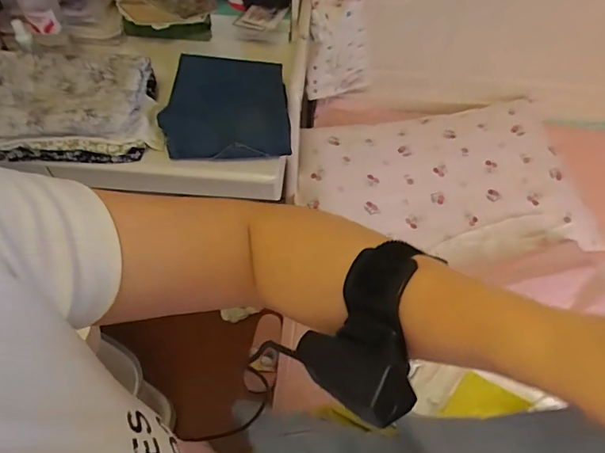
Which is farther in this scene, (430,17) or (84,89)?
(430,17)

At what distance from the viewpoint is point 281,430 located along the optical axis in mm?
726

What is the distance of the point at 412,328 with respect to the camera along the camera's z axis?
0.241m

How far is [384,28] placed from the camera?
1126 mm

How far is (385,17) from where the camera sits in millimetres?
1102

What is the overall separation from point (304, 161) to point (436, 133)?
0.340 metres

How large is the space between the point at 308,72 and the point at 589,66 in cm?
70.3

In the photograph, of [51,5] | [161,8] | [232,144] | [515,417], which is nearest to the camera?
[515,417]

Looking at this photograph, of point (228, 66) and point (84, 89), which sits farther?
point (228, 66)

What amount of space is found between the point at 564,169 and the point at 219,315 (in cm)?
105.9

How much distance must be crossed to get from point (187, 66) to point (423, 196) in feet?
1.986

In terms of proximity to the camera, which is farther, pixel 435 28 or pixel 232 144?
pixel 435 28

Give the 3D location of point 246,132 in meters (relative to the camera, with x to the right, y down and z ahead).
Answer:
(-0.104, -0.175, 0.871)

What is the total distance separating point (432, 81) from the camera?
1261 mm

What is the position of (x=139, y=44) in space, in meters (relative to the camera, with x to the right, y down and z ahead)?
(-0.402, -0.450, 1.155)

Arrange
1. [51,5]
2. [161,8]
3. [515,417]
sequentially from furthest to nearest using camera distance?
1. [161,8]
2. [51,5]
3. [515,417]

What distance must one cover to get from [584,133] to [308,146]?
0.706 m

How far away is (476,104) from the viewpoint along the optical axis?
129.8 centimetres

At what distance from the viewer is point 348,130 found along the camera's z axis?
1.219m

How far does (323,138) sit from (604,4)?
689 mm

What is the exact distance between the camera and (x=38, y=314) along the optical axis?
21.1cm

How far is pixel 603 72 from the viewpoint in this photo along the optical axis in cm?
117.1

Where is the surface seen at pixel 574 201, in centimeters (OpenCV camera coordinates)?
(62.6, -5.8, 107.5)
